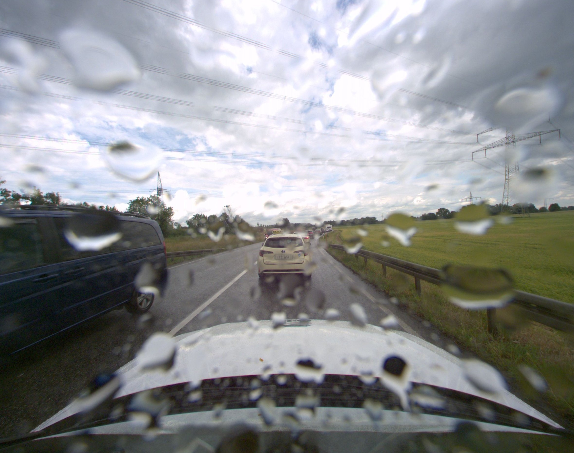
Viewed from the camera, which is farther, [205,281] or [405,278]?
[205,281]

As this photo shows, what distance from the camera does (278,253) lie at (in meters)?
6.94

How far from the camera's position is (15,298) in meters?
2.52

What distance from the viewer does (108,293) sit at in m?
3.70

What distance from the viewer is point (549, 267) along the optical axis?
11.2 metres

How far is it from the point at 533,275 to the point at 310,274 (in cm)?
999

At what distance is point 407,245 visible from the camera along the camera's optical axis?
82.5 feet

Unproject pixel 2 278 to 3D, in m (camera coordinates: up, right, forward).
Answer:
(-0.54, -2.99, 2.50)

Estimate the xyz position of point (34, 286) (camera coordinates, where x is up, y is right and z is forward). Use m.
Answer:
(-0.66, -2.83, 2.67)

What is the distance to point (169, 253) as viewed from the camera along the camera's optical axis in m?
5.57

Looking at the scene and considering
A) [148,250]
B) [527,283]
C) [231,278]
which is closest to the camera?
[148,250]

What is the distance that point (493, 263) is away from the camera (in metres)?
13.1

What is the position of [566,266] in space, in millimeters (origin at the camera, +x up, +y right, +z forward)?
(-1869, 13230, 11055)

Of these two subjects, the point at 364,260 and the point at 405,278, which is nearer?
the point at 405,278

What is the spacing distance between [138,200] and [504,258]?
73.7m

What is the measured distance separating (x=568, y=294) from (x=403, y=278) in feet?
17.9

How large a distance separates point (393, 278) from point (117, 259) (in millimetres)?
6785

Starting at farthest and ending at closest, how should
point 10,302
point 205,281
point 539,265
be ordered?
point 539,265
point 205,281
point 10,302

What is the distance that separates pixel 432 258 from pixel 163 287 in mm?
15943

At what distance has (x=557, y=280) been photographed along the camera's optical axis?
29.5 ft

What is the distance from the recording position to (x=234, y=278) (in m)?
7.87

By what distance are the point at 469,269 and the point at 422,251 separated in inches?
344

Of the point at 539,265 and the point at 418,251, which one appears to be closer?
the point at 539,265
